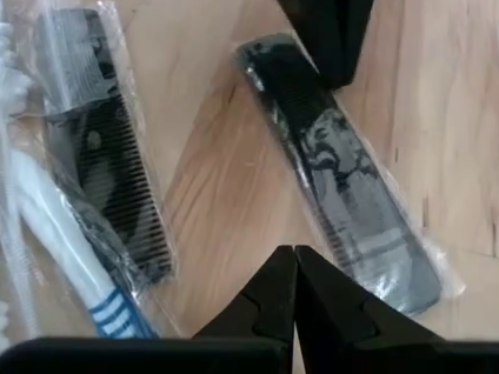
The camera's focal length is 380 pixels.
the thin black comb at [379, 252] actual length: 13cm
